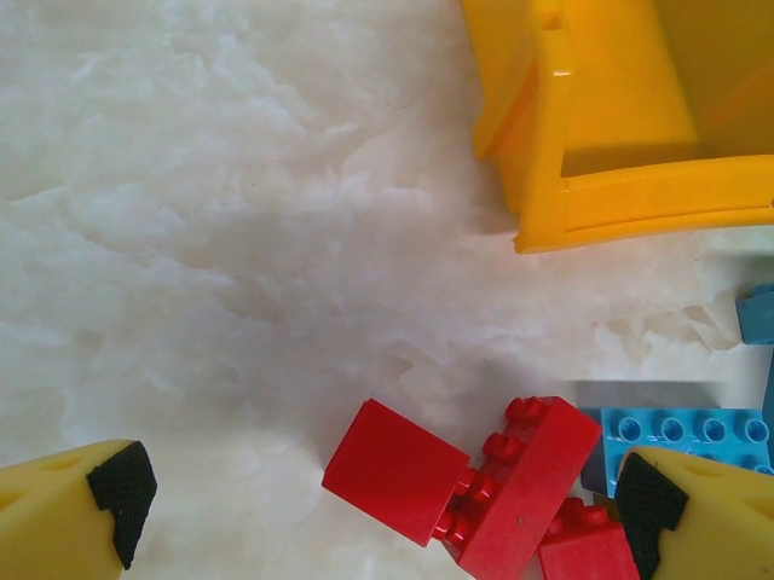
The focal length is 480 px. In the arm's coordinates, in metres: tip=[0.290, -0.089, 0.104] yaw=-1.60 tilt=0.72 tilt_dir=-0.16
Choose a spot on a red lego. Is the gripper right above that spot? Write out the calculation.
Red lego: at (391, 468)
Going straight down, the gripper lands at: (361, 449)
Gap right in the image ≈ 0.009 m
Gap up in the image ≈ -0.005 m
Image right, in the arm's axes = (cos(yaw), sin(yaw)) = (cos(-1.60), sin(-1.60)) = (-0.029, -1.000)
Image up, in the arm's axes = (-sin(yaw), cos(yaw)) = (1.000, -0.029)
Move = gap right × image right + gap up × image up = 0.009 × (-0.029, -1.000) + (-0.005) × (1.000, -0.029) = (-0.005, -0.009) m
Goal = tip + move = (0.290, -0.089) + (-0.005, -0.009) = (0.285, -0.098) m
Distance to move = √((-0.005)² + (-0.009)²) = 0.010 m
Lined up (within 0.02 m)? 0.010 < 0.02, so yes
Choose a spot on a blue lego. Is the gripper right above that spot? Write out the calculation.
Blue lego: at (756, 308)
Going straight down, the gripper lands at: (361, 449)
Gap right in the image ≈ 0.166 m
Gap up in the image ≈ 0.055 m
Image right, in the arm's axes = (cos(yaw), sin(yaw)) = (cos(-1.60), sin(-1.60)) = (-0.029, -1.000)
Image up, in the arm's axes = (-sin(yaw), cos(yaw)) = (1.000, -0.029)
Move = gap right × image right + gap up × image up = 0.166 × (-0.029, -1.000) + 0.055 × (1.000, -0.029) = (0.050, -0.168) m
Goal = tip + move = (0.290, -0.089) + (0.050, -0.168) = (0.340, -0.257) m
Distance to move = √(0.050² + (-0.168)²) = 0.175 m
Lined up (within 0.02 m)? 0.175 ≥ 0.02, so no
